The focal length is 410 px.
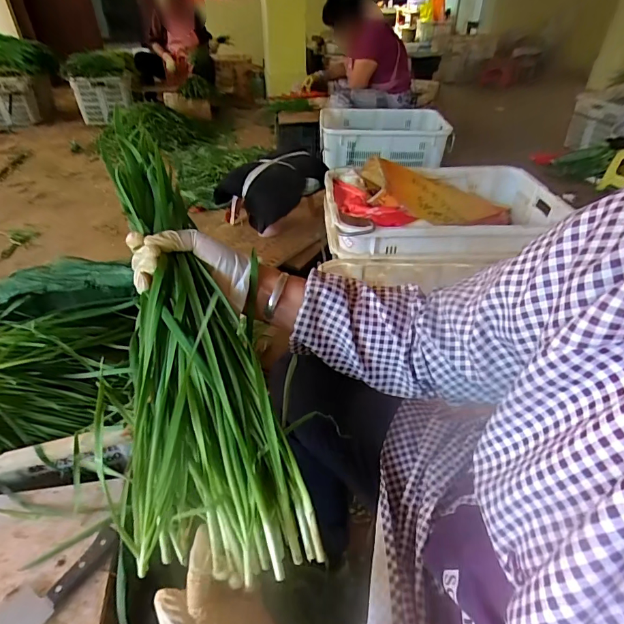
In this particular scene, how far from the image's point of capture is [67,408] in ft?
2.325

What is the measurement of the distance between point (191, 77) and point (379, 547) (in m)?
2.787

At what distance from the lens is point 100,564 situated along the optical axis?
0.545 m

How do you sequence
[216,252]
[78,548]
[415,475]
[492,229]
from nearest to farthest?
[216,252]
[415,475]
[78,548]
[492,229]

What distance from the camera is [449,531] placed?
15.46 inches

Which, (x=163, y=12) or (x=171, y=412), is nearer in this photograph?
(x=171, y=412)

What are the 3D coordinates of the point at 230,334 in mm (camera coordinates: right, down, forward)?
(-79, 22, 396)

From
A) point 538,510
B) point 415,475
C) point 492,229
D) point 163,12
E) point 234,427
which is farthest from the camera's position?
point 163,12

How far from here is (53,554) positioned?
557mm

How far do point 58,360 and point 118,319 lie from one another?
0.142 meters

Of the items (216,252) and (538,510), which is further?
(216,252)

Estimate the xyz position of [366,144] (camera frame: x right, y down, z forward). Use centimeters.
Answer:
(27.9, -86.2, 211.6)

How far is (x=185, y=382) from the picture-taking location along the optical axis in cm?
38.1

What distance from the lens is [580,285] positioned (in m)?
0.242

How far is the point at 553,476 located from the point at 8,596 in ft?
2.135

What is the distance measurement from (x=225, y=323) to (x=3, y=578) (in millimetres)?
484

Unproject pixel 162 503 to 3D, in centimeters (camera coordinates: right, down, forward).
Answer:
(-13.9, 17.9, 38.3)

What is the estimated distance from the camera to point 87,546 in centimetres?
56.7

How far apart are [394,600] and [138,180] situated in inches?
20.09

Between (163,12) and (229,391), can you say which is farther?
(163,12)

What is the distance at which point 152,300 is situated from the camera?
39.6 cm

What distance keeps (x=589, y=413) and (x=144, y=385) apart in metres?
0.360

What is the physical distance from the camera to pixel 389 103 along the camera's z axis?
2472 mm
